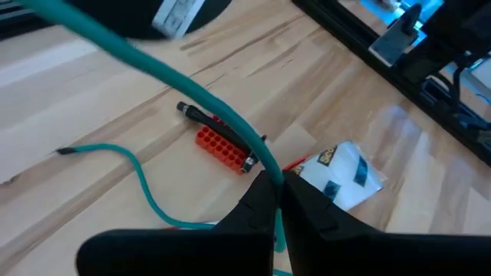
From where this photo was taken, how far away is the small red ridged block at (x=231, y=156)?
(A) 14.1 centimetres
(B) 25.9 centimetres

B

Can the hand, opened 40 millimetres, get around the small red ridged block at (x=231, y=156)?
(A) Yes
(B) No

A

